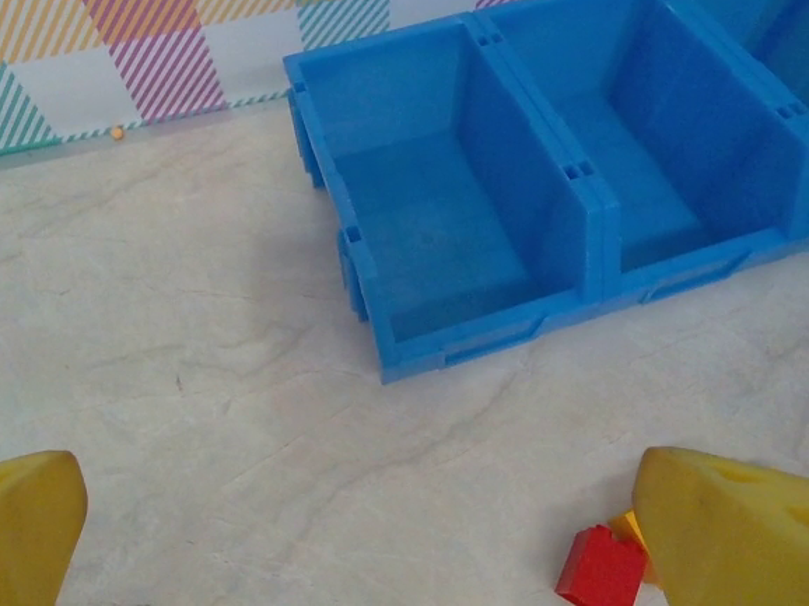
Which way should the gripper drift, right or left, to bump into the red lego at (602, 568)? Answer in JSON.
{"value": "right"}
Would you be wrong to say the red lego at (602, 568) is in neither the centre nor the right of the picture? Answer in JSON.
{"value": "yes"}
